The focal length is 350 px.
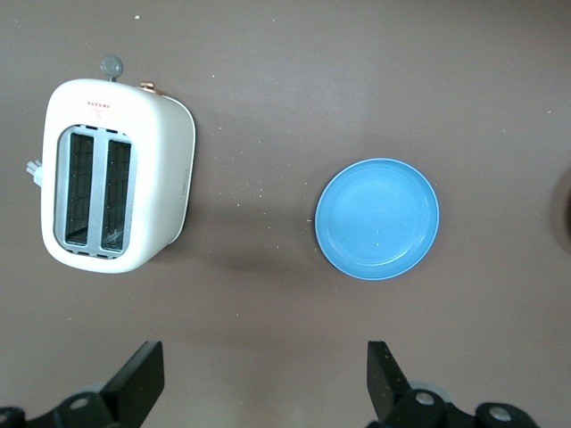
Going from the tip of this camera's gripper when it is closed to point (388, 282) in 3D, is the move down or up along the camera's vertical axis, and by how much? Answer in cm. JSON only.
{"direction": "down", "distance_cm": 4.9}

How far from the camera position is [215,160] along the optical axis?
54.3cm

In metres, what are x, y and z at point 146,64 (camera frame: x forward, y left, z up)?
(0.510, 0.211, 0.228)

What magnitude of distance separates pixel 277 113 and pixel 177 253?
0.278 m

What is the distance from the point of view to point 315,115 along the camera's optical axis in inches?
20.95

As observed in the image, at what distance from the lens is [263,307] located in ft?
1.962

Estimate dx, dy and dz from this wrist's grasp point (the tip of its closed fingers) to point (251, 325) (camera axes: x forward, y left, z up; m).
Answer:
(0.440, 0.055, -0.125)

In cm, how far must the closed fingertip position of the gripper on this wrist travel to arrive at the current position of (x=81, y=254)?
33.7

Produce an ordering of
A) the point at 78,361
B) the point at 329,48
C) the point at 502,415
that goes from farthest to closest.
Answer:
the point at 78,361
the point at 329,48
the point at 502,415

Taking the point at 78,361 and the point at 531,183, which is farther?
the point at 78,361

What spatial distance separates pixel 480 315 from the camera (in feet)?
2.009

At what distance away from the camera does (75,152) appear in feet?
1.274

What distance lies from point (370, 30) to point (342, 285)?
0.404 meters

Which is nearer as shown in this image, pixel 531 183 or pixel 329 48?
pixel 329 48

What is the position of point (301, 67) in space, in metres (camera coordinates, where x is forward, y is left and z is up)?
(0.517, -0.019, 0.226)

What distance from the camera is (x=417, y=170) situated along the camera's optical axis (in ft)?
1.819

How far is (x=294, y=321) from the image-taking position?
1.986 ft

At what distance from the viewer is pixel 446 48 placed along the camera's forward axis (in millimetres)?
517

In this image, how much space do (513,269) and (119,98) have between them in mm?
654

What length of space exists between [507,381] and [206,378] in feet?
1.836

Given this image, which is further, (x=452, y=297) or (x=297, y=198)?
(x=452, y=297)

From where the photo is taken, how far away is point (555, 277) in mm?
601

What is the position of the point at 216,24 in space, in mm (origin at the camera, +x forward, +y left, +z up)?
(501, 105, 283)

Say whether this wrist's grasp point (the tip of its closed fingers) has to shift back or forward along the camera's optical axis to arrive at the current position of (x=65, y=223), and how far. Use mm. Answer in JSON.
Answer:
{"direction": "forward", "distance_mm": 235}

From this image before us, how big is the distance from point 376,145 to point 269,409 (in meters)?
0.513

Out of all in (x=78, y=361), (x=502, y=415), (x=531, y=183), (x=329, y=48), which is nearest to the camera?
(x=502, y=415)

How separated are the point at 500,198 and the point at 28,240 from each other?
78.0 centimetres
